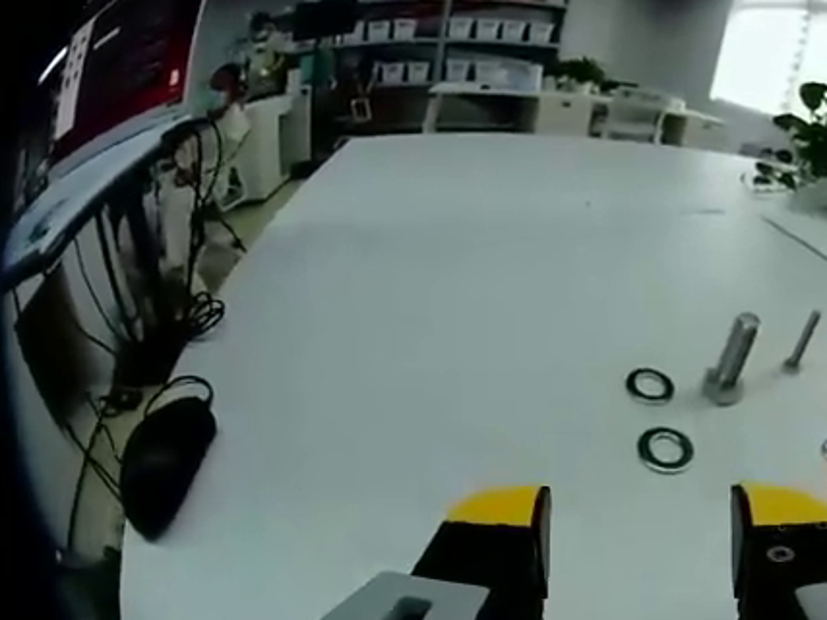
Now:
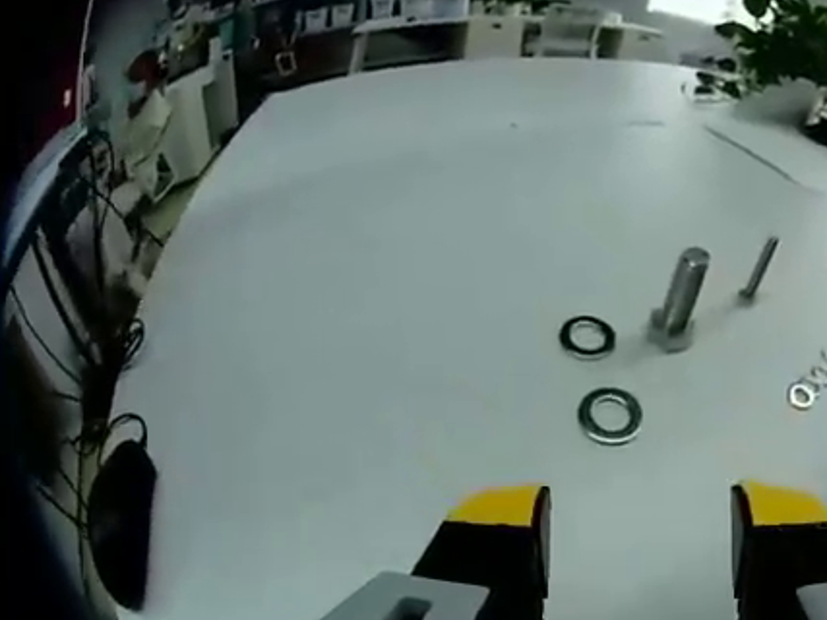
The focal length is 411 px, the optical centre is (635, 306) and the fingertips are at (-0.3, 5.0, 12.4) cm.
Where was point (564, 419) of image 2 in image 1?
[625, 449]
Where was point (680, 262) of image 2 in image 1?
[735, 325]
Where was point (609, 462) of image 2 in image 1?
[662, 488]
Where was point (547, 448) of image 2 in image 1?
[605, 472]
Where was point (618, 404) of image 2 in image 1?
[673, 442]
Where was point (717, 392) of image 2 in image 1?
[760, 441]
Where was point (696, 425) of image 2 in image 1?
[739, 465]
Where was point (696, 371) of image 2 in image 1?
[743, 421]
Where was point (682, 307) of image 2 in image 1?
[734, 363]
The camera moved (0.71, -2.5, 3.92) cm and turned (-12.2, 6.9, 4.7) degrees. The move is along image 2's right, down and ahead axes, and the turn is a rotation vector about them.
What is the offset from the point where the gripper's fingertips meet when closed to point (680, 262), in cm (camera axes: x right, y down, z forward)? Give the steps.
Match in image 1: (735, 325)
Lens distortion: small
Without the rotation = (735, 325) rotated by (12.2, -6.9, -4.7) degrees = (682, 231)
Parallax in y = 231 - 262 = -31 px
Pixels from centre = 231 - 306 = -75 px
Depth = (focal length * move down - pixels from centre * move ahead) / parallax = (411 * (-2.5) - (-75) * 3.92) / (-31) = (-1027.5 - (-294)) / (-31) = -733.5 / (-31) = 23.7 cm
Right of the camera = (x - centre x) * depth / focal length = (680 - 635) * 23.7 / 411 = 2.6 cm
Down from the camera = (y - centre y) * depth / focal length = (262 - 306) * 23.7 / 411 = -2.5 cm
From the fingertips = (right, down, depth) - fingertips = (2.6, -2.5, 23.7) - (-0.3, 5.0, 12.4) = (2.9, -7.5, 11.3) cm
Would the fingertips close on that exact spot? no
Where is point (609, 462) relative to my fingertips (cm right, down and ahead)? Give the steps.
Match in image 1: (662, 488)
Lens distortion: too large to triangulate
Estimated depth ~ 20.4 cm
Right of the camera ~ -1.4 cm
Down from the camera ~ 8.2 cm
From the fingertips = (right, down, depth) - fingertips = (-1.4, 8.2, 20.4) - (-0.3, 5.0, 12.4) = (-1.1, 3.2, 8.0) cm
Would the fingertips close on that exact spot? no
